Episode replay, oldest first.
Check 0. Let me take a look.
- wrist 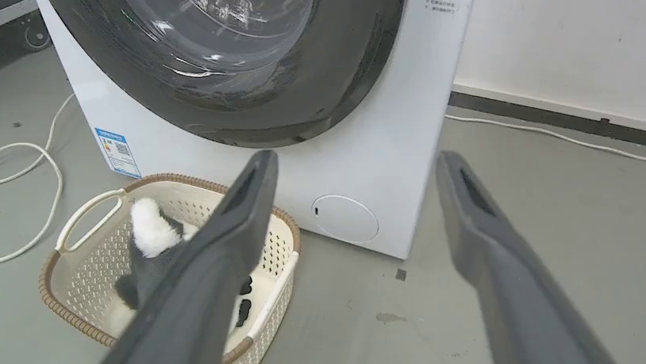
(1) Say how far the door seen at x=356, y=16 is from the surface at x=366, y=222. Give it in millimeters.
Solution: about 347 millimetres
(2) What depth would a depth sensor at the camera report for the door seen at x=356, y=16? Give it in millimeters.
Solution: about 357 millimetres
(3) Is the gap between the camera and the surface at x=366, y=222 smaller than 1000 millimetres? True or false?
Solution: true
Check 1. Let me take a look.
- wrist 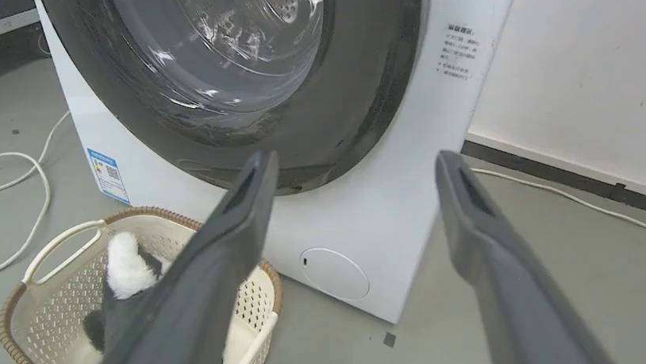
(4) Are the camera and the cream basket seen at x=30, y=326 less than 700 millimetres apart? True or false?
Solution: true
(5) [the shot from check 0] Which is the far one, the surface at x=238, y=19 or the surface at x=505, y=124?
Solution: the surface at x=505, y=124
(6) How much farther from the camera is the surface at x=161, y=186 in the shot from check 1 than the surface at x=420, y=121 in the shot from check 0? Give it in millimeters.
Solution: 204 millimetres
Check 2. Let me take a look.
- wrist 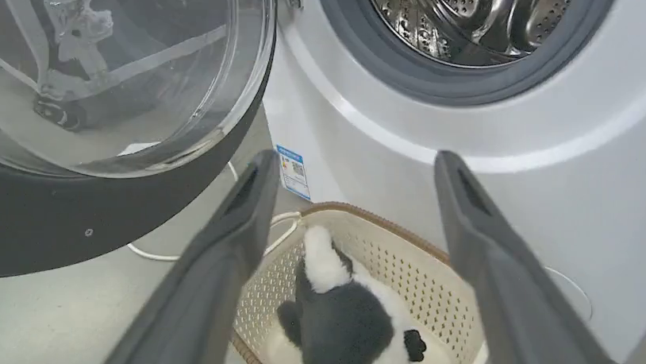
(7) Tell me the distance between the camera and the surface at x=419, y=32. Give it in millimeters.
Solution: about 704 millimetres
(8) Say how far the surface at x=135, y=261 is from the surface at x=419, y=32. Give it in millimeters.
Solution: about 684 millimetres
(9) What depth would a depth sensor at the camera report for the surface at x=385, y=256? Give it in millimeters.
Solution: about 565 millimetres
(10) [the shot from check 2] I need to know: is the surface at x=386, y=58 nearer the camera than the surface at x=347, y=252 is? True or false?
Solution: true
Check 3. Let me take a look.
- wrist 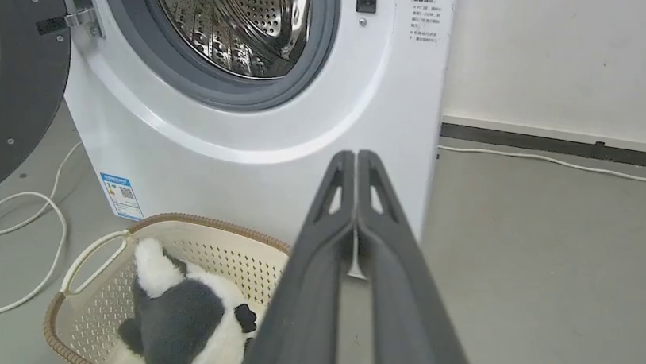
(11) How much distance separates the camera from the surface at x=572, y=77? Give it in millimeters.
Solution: about 833 millimetres
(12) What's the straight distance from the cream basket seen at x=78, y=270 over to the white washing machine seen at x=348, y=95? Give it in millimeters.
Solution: about 429 millimetres
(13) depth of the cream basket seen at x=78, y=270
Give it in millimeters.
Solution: about 546 millimetres
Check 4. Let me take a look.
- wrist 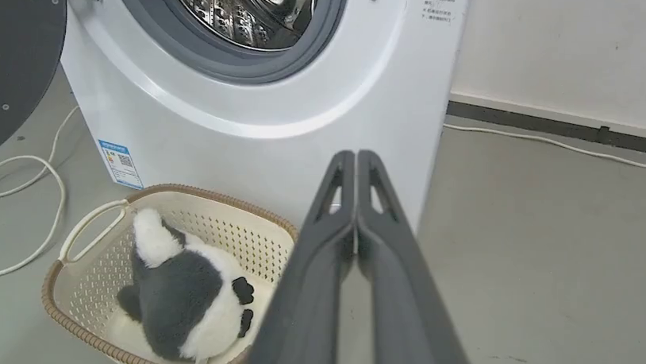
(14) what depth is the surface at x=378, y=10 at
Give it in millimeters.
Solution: about 402 millimetres
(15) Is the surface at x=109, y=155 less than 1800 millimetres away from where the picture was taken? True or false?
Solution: true
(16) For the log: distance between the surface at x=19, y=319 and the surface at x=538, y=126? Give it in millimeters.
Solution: about 1120 millimetres
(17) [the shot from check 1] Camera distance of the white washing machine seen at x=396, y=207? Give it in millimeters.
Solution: about 461 millimetres
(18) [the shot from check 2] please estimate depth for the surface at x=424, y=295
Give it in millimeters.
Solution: about 541 millimetres
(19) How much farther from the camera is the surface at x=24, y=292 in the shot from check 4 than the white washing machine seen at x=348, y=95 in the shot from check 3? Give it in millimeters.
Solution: 186 millimetres
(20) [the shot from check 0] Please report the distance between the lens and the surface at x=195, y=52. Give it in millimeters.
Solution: about 530 millimetres
